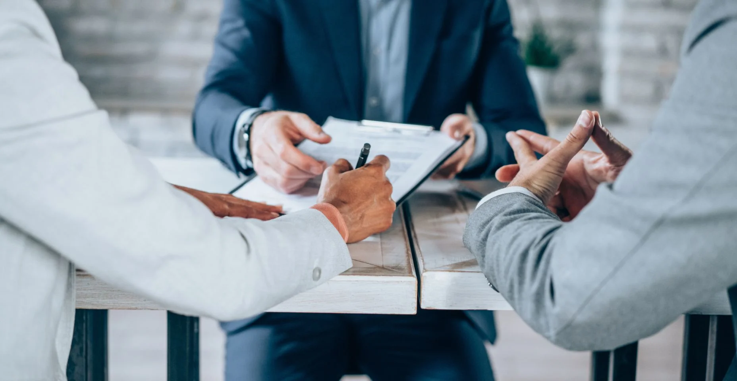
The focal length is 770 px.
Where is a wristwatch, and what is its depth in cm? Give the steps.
Location: (247, 140)
Edge pixels: (243, 172), (253, 109)
Apparent size = sqrt((253 - 243)^2 + (172 - 109)^2) = 64 px
Real size ≈ 8.8 cm
Distance = focal length * real size / apparent size = 770 * 8.8 / 64 = 105.9 cm
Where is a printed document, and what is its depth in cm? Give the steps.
Location: (348, 146)
Edge pixels: (233, 192), (460, 141)
Apparent size = sqrt((460 - 233)^2 + (192 - 141)^2) = 233 px
Real size ≈ 29.1 cm
Distance = focal length * real size / apparent size = 770 * 29.1 / 233 = 96.2 cm
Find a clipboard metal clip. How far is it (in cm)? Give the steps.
Location: (394, 127)
Edge pixels: (358, 124), (432, 130)
Apparent size = sqrt((432 - 358)^2 + (130 - 124)^2) = 74 px
Real size ≈ 9.8 cm
Distance = focal length * real size / apparent size = 770 * 9.8 / 74 = 102.0 cm
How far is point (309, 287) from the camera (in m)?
0.74
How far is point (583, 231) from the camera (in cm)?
64.3
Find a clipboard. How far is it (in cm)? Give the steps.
Location: (393, 129)
Edge pixels: (231, 191), (468, 138)
Apparent size = sqrt((468 - 231)^2 + (191 - 138)^2) = 243 px
Real size ≈ 31.9 cm
Distance = focal length * real size / apparent size = 770 * 31.9 / 243 = 101.1 cm
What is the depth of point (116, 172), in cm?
63.7
